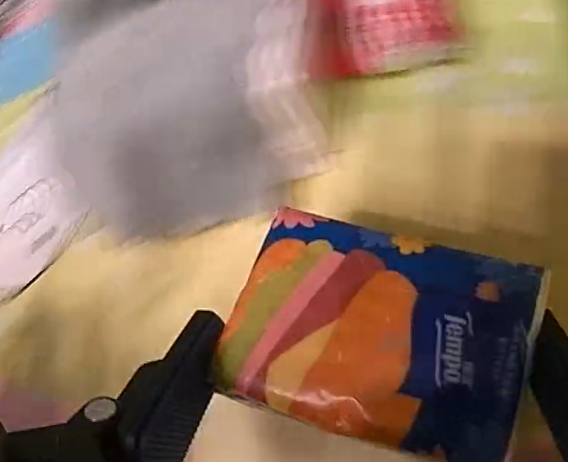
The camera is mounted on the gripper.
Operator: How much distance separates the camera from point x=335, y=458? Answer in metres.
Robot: Roughly 0.128 metres.
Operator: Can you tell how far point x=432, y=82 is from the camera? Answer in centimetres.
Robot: Roughly 17.4 centimetres.
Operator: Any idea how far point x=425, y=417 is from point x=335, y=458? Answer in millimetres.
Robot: Roughly 53 millimetres.
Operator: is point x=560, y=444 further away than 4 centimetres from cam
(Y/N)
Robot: Y.
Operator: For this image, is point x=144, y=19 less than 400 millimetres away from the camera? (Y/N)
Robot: Y.
